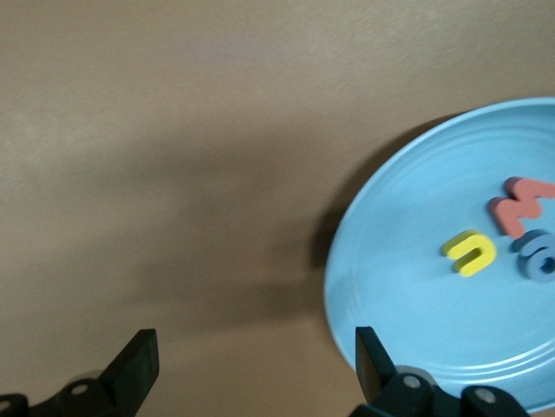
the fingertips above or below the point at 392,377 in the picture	above
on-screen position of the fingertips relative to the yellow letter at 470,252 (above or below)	below
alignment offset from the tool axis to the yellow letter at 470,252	12 centimetres right, 3 centimetres up
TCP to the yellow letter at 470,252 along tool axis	4 centimetres
